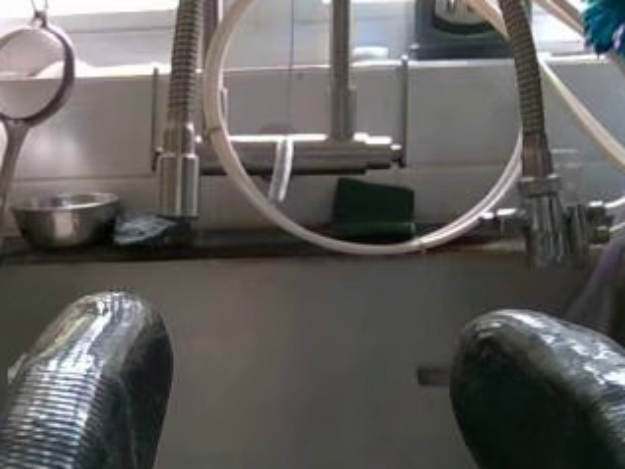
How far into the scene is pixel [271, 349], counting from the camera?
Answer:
Roughly 60.3 centimetres.
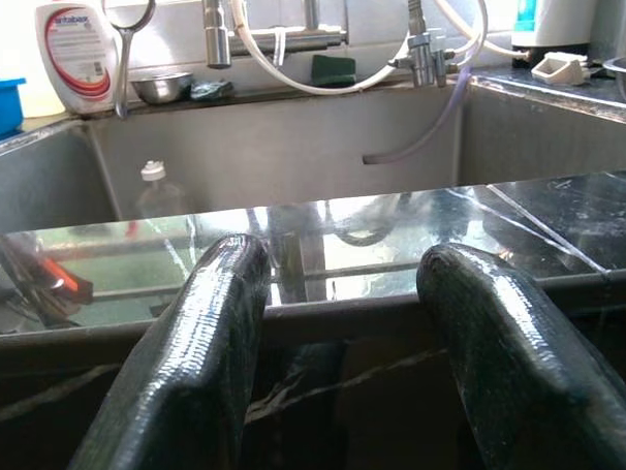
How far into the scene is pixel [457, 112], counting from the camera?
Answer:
Roughly 56.7 centimetres.
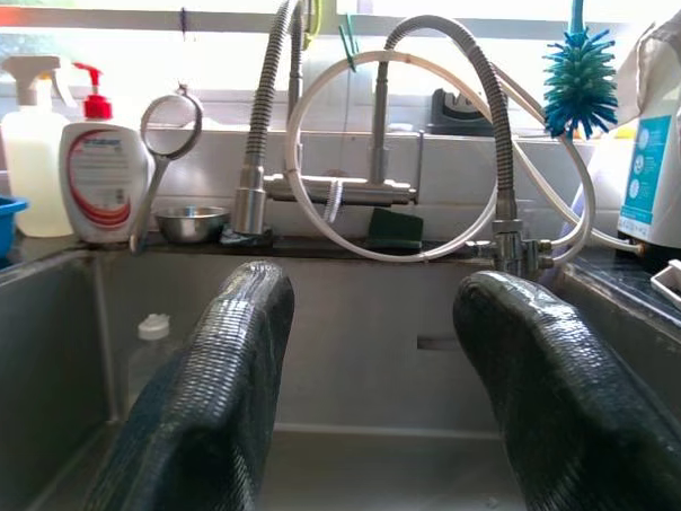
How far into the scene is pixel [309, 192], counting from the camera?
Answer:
Roughly 50.0 centimetres.
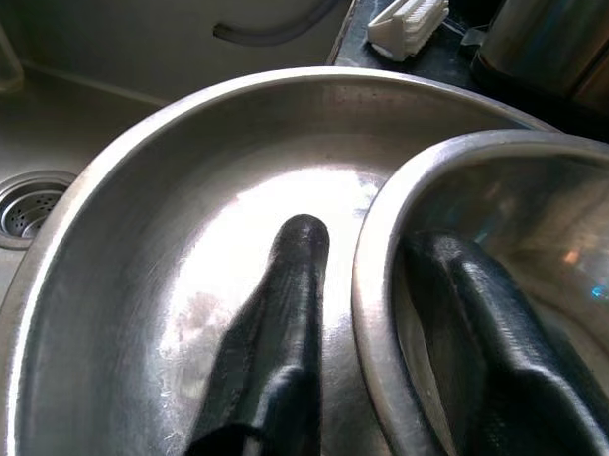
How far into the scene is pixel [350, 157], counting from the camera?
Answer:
Roughly 15.8 centimetres.
